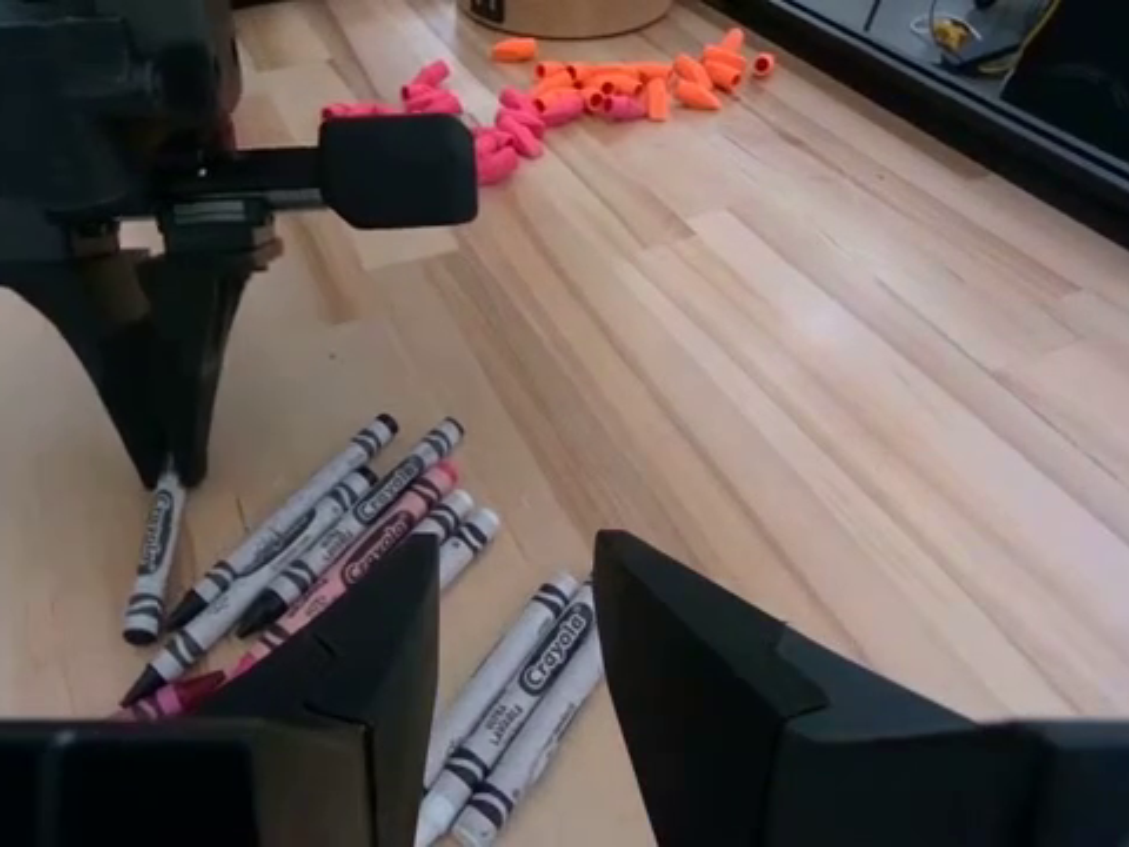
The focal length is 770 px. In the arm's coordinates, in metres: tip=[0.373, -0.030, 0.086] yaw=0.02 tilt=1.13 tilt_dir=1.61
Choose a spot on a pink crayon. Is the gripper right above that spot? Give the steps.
Pink crayon: pixel (408, 509)
Going straight down, the gripper lands at: (510, 782)
Error right in the image ≈ -0.026 m
Error up in the image ≈ 0.077 m
Image right, in the arm's axes = (cos(yaw), sin(yaw)) = (cos(0.02), sin(0.02)) = (1.000, 0.020)
Image up, in the arm's axes = (-sin(yaw), cos(yaw)) = (-0.020, 1.000)
Move = error right × image right + error up × image up = -0.026 × (1.000, 0.020) + 0.077 × (-0.020, 1.000) = (-0.028, 0.076) m
Target = tip + move = (0.373, -0.030) + (-0.028, 0.076) = (0.345, 0.046) m
Length of the move = √((-0.028)² + 0.076²) = 0.081 m
Lined up (within 0.02 m)? 0.081 ≥ 0.02, so no
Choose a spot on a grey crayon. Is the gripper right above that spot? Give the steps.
Grey crayon: pixel (283, 528)
Going straight down, the gripper lands at: (510, 782)
Error right in the image ≈ -0.062 m
Error up in the image ≈ 0.069 m
Image right, in the arm's axes = (cos(yaw), sin(yaw)) = (cos(0.02), sin(0.02)) = (1.000, 0.020)
Image up, in the arm's axes = (-sin(yaw), cos(yaw)) = (-0.020, 1.000)
Move = error right × image right + error up × image up = -0.062 × (1.000, 0.020) + 0.069 × (-0.020, 1.000) = (-0.063, 0.068) m
Target = tip + move = (0.373, -0.030) + (-0.063, 0.068) = (0.310, 0.038) m
Length of the move = √((-0.063)² + 0.068²) = 0.093 m
Lined up (within 0.02 m)? 0.093 ≥ 0.02, so no
